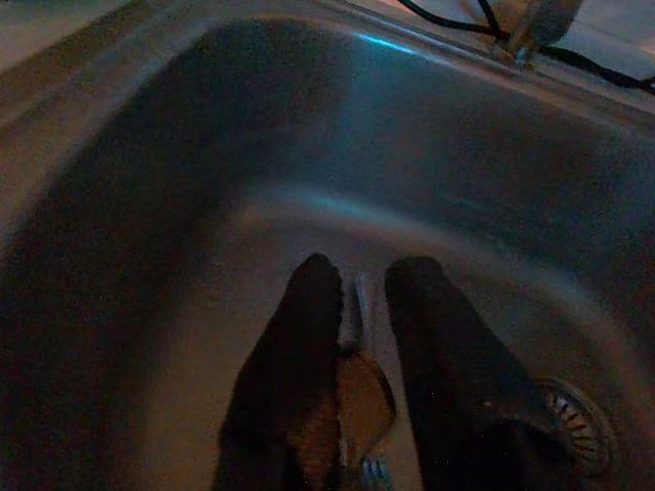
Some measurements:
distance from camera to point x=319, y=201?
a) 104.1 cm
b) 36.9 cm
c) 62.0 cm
b
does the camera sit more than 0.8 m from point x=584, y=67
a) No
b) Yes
a
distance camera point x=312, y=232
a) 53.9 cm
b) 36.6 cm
b
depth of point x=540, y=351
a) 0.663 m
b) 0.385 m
b
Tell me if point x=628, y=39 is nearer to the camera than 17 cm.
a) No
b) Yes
a
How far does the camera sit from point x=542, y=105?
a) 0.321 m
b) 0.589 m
a
